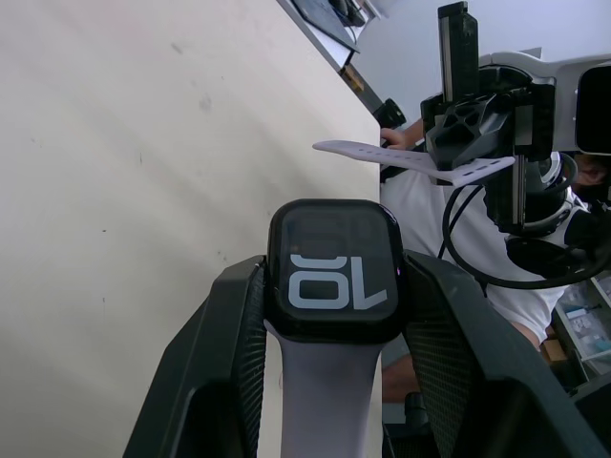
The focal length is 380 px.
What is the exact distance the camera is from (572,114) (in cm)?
17.3

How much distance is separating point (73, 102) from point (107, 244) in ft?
0.248

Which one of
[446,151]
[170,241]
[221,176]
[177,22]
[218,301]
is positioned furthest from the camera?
[177,22]

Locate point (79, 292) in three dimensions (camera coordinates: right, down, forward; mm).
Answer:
(-78, 22, 132)

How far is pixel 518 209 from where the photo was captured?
19.8cm

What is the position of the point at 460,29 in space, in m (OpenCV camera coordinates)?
(0.078, -0.097, 0.179)

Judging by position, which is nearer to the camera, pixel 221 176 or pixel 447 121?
pixel 447 121

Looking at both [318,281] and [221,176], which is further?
[221,176]

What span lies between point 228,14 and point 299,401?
395 mm

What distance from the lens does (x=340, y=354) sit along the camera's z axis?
0.085 m

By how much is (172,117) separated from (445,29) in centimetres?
15.6

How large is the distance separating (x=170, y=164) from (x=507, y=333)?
0.181 m

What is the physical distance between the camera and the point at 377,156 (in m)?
0.166

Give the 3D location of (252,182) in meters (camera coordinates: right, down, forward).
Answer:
(-0.032, -0.031, 0.249)

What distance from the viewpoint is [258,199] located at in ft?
0.800

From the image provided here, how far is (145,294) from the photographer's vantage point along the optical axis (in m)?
0.149

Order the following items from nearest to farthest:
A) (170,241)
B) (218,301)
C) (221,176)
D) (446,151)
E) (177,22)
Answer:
(218,301) < (446,151) < (170,241) < (221,176) < (177,22)

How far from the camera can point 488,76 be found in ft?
0.620

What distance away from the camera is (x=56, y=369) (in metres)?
0.114

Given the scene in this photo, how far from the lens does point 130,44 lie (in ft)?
0.752

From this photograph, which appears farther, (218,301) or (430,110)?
(430,110)

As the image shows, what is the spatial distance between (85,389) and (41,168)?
0.087 m

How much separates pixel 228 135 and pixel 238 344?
216 millimetres
